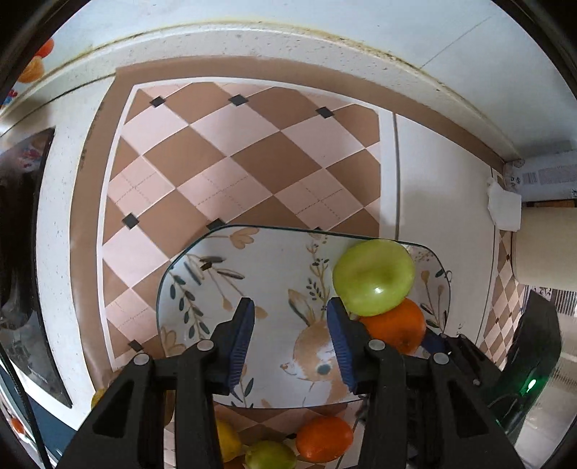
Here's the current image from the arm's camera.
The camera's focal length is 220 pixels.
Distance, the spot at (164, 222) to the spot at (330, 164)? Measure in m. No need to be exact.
About 0.15 m.
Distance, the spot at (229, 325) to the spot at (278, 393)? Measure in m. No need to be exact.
About 0.13 m.
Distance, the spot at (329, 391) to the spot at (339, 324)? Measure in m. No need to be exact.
About 0.14 m.
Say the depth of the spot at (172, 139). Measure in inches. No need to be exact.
About 6 in.
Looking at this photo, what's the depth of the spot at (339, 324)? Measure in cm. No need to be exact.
About 9 cm.
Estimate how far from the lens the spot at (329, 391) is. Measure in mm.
About 178 mm.
